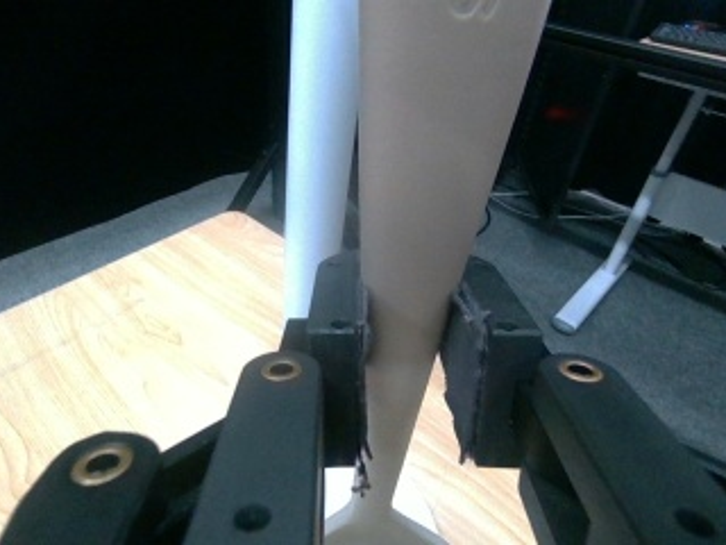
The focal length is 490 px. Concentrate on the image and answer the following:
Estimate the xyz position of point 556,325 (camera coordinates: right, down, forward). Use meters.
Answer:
(0.560, 0.154, 1.435)

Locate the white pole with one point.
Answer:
(321,137)

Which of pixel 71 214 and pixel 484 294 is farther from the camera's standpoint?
pixel 71 214

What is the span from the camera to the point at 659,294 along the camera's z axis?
1601 mm

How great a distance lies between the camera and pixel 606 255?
1744 mm

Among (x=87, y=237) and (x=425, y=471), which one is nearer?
(x=425, y=471)

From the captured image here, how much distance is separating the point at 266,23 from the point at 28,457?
1.450 m

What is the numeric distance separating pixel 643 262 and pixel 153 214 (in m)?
1.697

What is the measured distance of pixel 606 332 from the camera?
143.6 centimetres

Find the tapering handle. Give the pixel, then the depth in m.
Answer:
[429, 171], 0.070 m

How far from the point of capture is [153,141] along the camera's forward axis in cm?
145.7

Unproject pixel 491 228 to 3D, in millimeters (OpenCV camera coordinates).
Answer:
(472, -163, 1832)

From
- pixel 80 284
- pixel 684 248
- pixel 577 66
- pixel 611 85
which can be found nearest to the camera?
pixel 80 284

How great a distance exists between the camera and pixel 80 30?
1.169 m

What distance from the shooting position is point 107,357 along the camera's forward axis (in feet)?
1.521

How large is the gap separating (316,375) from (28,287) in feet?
5.228

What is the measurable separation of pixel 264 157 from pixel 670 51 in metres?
1.104

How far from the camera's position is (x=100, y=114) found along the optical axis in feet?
4.274

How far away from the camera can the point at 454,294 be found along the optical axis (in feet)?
0.292
